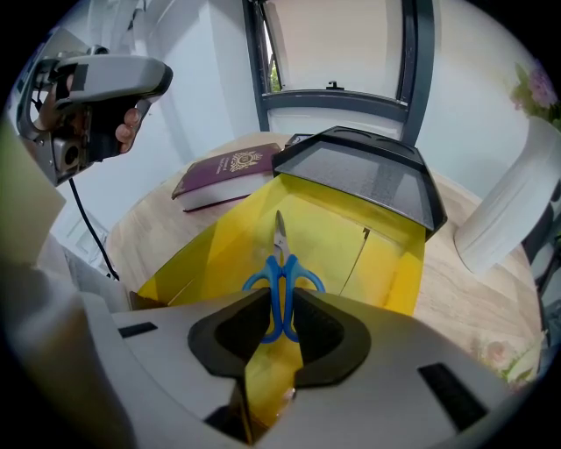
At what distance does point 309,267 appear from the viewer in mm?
137

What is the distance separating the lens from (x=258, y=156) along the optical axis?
0.820 ft

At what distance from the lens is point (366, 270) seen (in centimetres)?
12.7

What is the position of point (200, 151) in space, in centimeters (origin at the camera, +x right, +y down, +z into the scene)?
(-70.8, -62.1, 94.8)

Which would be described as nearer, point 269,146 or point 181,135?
point 269,146

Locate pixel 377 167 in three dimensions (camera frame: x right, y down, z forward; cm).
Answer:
(13.7, -8.2, 16.0)

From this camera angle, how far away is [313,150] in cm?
20.5

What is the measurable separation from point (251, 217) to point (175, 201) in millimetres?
233

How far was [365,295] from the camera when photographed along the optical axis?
0.365ft

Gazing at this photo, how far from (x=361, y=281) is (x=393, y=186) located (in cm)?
11.7

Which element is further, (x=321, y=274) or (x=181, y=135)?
(x=181, y=135)

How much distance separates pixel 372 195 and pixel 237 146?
0.525 m

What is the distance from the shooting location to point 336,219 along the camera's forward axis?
17.4 cm

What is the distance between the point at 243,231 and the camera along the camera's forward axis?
17.2 centimetres

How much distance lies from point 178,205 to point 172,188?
0.127 m

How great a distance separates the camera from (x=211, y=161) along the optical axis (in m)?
0.266

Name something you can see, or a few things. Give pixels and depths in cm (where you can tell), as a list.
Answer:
- open yellow container (351, 232): 15.8 cm
- scissors (282, 279)

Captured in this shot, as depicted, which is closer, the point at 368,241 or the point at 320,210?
the point at 368,241
